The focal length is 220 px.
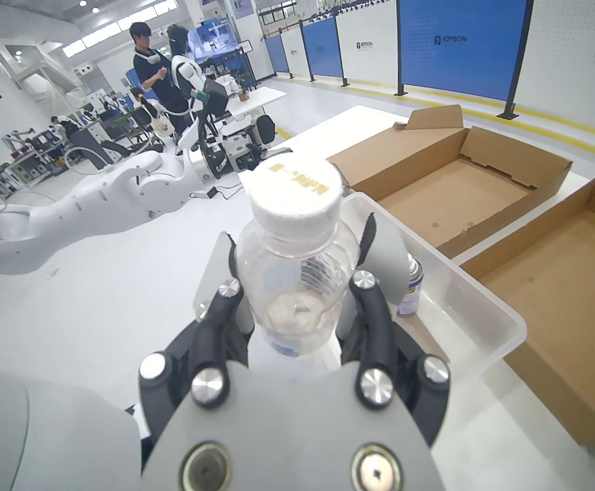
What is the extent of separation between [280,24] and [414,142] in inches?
279.12

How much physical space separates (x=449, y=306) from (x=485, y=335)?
0.054 metres

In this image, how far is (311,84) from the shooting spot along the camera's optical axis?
487.6cm

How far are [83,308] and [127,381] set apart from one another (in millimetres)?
1034

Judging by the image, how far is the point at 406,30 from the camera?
2.468 m

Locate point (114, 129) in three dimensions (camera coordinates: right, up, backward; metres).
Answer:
(-3.935, 2.299, -4.551)

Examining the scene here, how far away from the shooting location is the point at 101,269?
204.6 centimetres

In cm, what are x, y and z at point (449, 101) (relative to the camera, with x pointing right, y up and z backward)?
(173.0, 154.6, -244.1)

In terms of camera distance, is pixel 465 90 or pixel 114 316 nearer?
pixel 114 316

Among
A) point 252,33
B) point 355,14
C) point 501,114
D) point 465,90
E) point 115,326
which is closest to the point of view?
point 115,326

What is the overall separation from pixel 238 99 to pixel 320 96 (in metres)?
1.904

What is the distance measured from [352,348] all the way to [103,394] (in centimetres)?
173.3

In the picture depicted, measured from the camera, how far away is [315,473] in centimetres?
4.3

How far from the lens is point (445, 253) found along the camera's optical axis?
13.45 inches

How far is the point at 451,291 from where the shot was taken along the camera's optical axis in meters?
0.281

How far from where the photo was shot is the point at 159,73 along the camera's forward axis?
2215 mm

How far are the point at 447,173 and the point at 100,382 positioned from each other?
1913 mm

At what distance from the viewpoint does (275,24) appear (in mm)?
5432

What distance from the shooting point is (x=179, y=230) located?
210.9 centimetres

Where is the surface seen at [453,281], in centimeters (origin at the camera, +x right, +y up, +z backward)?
(19.0, -5.4, -26.7)

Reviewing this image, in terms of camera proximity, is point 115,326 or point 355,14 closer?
point 115,326

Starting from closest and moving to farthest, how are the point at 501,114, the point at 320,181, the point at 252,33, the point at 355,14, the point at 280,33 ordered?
1. the point at 320,181
2. the point at 501,114
3. the point at 355,14
4. the point at 280,33
5. the point at 252,33
